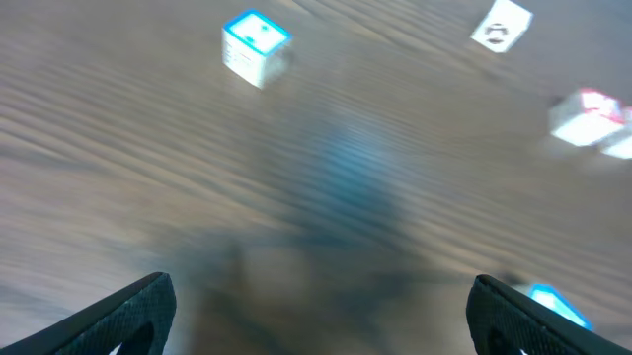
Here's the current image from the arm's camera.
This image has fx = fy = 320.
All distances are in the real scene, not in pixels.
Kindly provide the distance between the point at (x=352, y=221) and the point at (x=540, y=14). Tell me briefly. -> Estimated: 13.7in.
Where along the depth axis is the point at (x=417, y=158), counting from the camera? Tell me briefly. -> 8.9in.
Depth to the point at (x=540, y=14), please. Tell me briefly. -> Depth: 14.0in.
